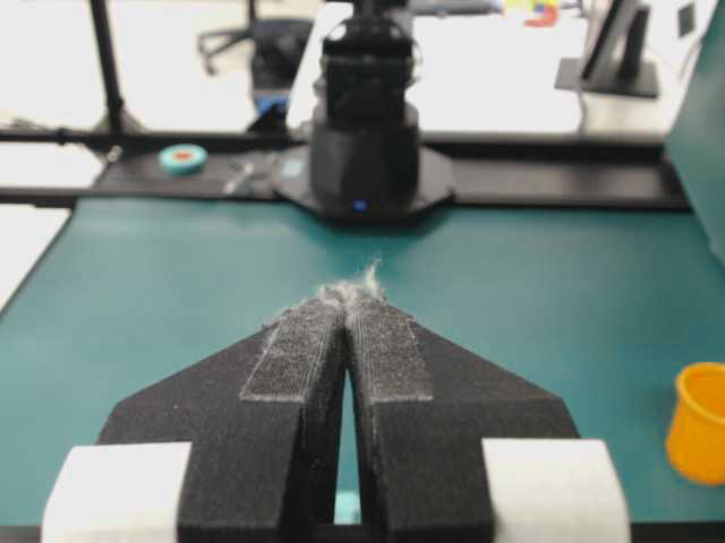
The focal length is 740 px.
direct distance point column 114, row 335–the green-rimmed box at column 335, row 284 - green-rimmed box not found
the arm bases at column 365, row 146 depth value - 75.0 cm
